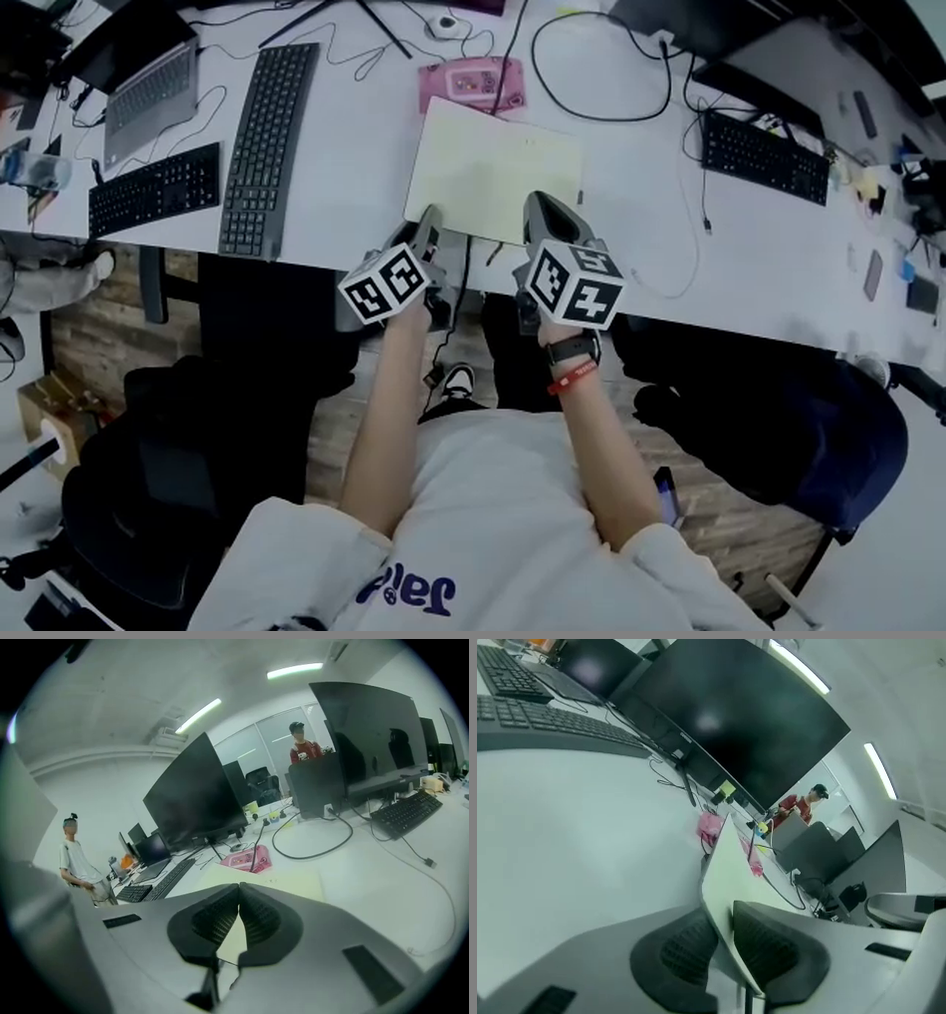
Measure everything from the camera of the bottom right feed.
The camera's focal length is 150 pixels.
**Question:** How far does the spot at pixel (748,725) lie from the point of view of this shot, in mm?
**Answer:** approximately 350 millimeters

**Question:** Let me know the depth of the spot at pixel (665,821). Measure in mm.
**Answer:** approximately 239 millimeters

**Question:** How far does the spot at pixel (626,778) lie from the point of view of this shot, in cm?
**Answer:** approximately 24.1 centimeters

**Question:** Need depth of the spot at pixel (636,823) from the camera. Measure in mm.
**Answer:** approximately 188 millimeters

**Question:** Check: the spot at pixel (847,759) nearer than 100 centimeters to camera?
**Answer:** nope

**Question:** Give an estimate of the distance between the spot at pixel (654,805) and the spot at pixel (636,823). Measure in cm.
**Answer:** approximately 7.0 centimeters

